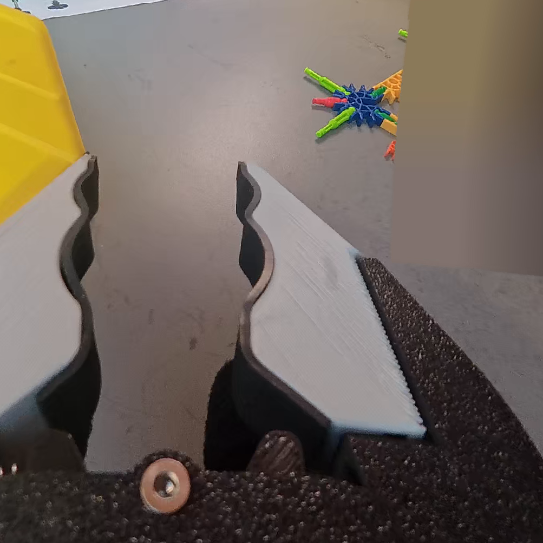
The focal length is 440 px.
- Please report the distance between the lens and the scuffed grey desk at x=216, y=83.
1. 12.9cm
2. 5.8cm
3. 28.3cm
- 3. 28.3cm
- At what distance from the camera does the spot at pixel x=54, y=69 appear?
1. 13.2cm
2. 7.7cm
- 1. 13.2cm
- In terms of distance from the camera, does the spot at pixel x=112, y=252 exceed the spot at pixel x=154, y=36?
1. Yes
2. No
- 2. No
- Ranking the spot at pixel x=36, y=184 and the spot at pixel x=226, y=24 by distance from the camera, which comes out farther?
1. the spot at pixel x=226, y=24
2. the spot at pixel x=36, y=184
- 1. the spot at pixel x=226, y=24
- How far does the spot at pixel x=215, y=149 lie from the point of view of this shot?
1. 36.1cm
2. 25.0cm
3. 17.3cm
- 2. 25.0cm
- Find the depth of the spot at pixel x=194, y=532.
1. 3.7cm
2. 5.2cm
- 2. 5.2cm
